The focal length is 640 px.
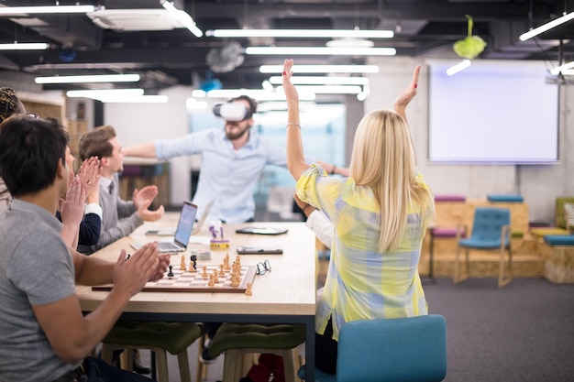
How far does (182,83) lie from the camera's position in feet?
55.6

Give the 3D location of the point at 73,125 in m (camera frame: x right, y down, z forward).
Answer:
(-4.97, -1.52, 14.84)

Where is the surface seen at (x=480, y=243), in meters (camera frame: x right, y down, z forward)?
(2.29, 0.62, 7.55)

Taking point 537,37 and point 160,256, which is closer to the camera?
point 160,256

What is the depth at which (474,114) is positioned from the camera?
9.50 meters

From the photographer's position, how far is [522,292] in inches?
279

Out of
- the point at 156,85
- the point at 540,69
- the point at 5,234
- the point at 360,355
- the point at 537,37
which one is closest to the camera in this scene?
the point at 5,234

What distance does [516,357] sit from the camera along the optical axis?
4.71m

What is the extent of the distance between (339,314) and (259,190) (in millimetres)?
15281

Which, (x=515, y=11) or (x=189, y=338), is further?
(x=515, y=11)

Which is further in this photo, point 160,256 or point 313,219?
point 313,219

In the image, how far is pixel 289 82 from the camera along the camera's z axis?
2.69 metres

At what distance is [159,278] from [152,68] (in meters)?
12.7

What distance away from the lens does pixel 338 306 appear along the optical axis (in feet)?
7.97

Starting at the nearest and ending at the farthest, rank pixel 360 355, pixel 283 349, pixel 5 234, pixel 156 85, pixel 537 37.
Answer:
pixel 5 234, pixel 360 355, pixel 283 349, pixel 537 37, pixel 156 85

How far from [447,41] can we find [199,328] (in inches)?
295

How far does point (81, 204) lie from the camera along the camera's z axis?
249cm

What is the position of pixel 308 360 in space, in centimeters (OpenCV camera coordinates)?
(8, 61, 229)

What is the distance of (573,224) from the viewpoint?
28.1ft

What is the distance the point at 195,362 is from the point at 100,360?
7.62 ft

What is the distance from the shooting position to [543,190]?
955cm

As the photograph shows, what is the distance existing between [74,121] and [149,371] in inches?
473

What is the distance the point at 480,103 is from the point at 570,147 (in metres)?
1.56
